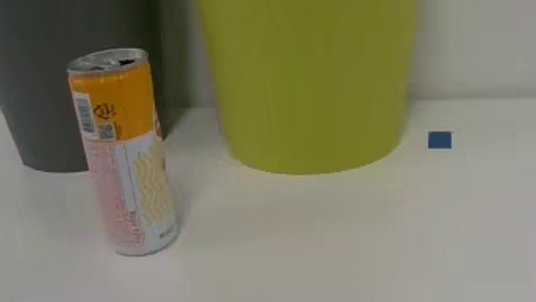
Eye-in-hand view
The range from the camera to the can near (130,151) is 0.392 metres.
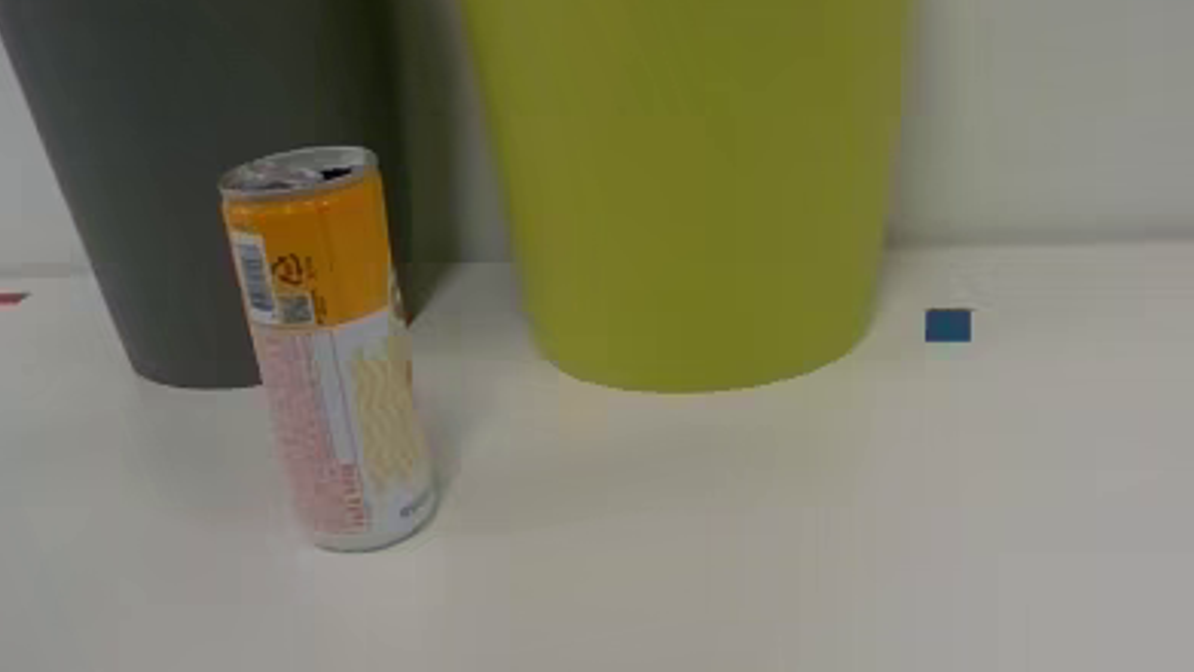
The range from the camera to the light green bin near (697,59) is 0.430 metres.
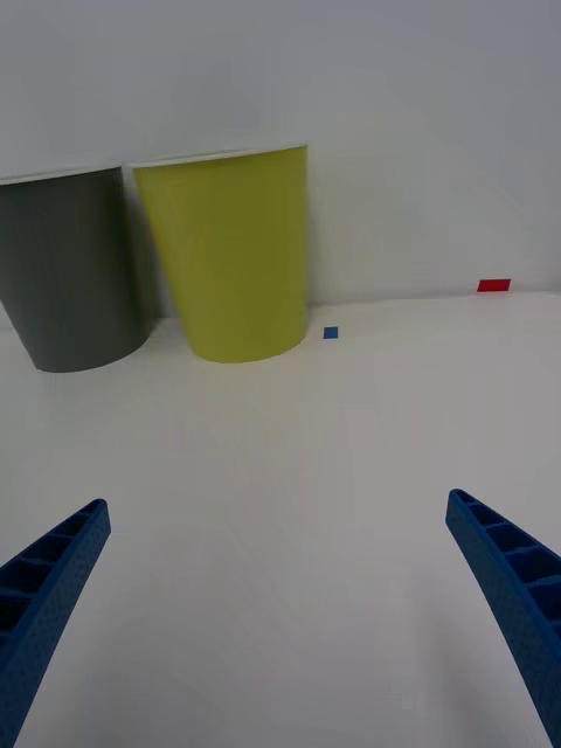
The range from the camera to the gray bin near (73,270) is 0.518 metres.
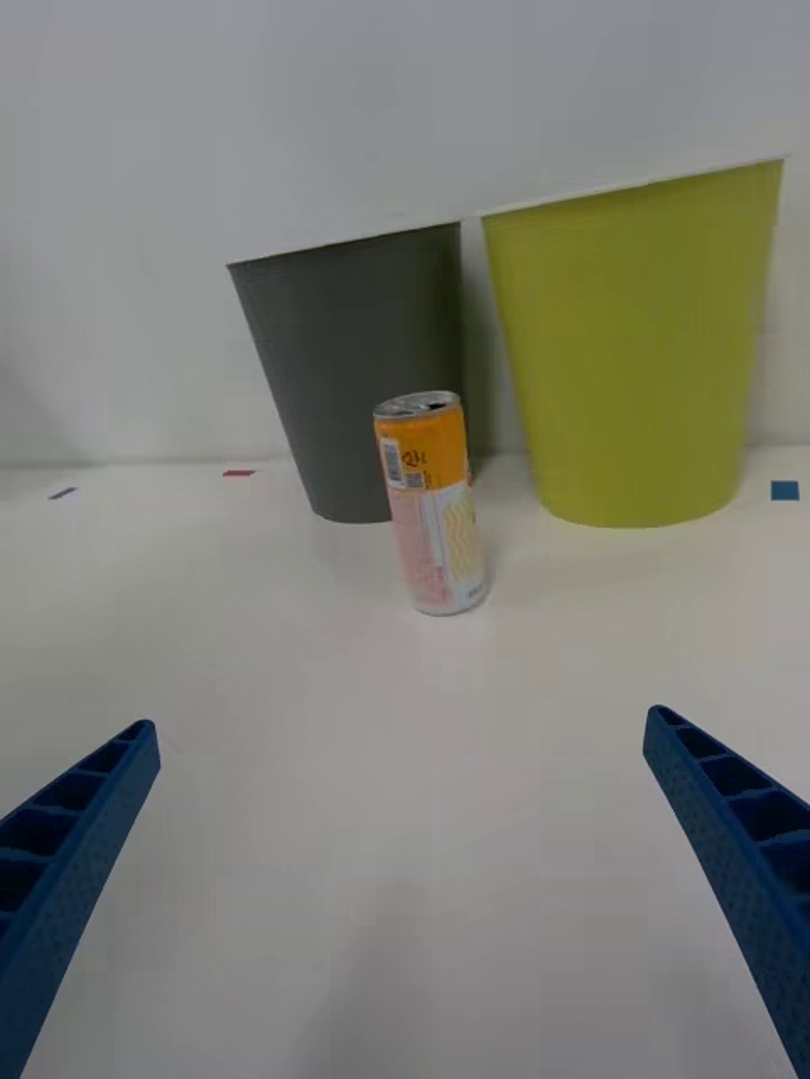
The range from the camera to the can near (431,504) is 0.388 metres.
